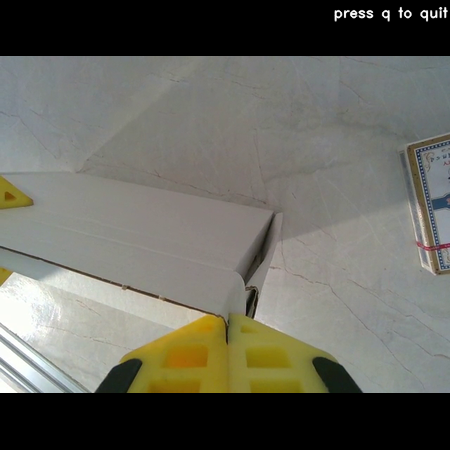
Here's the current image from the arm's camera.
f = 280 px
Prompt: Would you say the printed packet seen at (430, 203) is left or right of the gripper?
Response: right

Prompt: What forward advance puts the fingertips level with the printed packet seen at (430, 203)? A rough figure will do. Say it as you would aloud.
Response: ten centimetres

